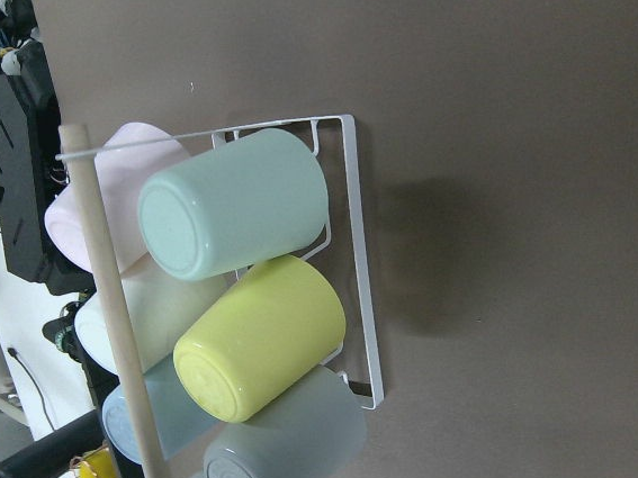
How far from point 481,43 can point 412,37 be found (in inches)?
1.76

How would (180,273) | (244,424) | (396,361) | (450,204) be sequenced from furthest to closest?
(396,361)
(450,204)
(244,424)
(180,273)

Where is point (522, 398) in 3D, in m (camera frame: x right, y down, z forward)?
(0.138, 0.108, 0.348)

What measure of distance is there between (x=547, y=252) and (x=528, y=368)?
8.1 centimetres

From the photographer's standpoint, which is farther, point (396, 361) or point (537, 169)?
point (396, 361)

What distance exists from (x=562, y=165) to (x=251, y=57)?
242 millimetres

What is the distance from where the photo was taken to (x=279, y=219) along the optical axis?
278 millimetres

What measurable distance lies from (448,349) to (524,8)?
0.732 ft

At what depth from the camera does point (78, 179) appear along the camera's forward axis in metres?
0.275

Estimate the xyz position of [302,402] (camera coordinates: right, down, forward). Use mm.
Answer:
(-10, 97, 307)

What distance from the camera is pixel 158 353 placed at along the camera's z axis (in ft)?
1.099

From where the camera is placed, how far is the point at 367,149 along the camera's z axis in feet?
1.212

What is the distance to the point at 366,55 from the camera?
1.159 ft

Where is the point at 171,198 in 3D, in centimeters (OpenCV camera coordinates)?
(-7.1, -2.0, 25.5)

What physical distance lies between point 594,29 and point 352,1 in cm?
15.1

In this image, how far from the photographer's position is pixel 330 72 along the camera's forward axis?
37.2cm

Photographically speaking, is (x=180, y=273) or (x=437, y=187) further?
(x=437, y=187)

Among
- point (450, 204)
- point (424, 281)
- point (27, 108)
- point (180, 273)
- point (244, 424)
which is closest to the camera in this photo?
point (180, 273)

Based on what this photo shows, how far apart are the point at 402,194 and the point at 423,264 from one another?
5.2 cm

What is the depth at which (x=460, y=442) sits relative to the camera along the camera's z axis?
1.268ft

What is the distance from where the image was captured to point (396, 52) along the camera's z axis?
1.115 ft

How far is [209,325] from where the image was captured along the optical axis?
0.928 ft

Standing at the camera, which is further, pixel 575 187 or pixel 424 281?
pixel 424 281
